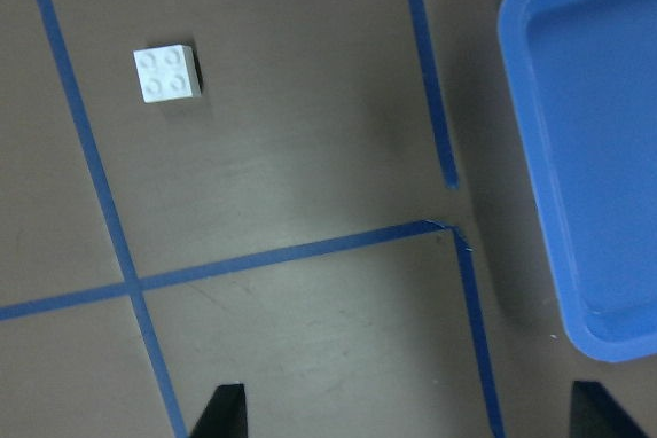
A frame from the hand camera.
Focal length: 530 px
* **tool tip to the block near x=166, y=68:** 264 millimetres
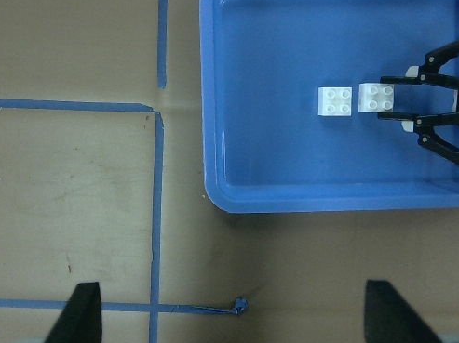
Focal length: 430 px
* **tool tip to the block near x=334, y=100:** 358 millimetres
